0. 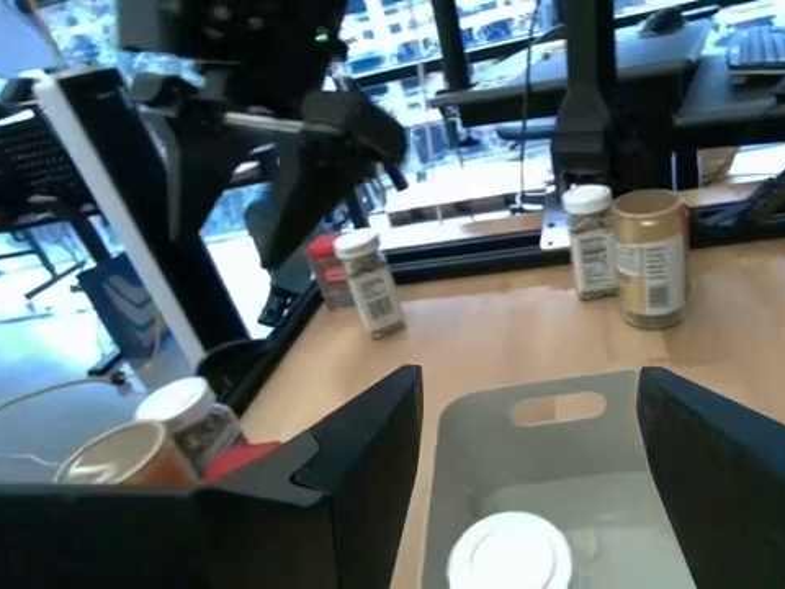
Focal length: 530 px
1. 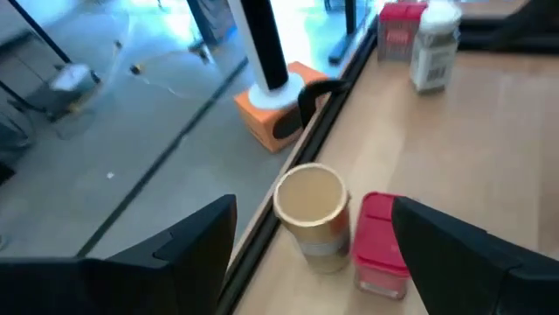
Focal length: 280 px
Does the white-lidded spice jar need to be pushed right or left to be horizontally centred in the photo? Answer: left
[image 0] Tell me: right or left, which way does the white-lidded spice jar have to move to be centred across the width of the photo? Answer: left
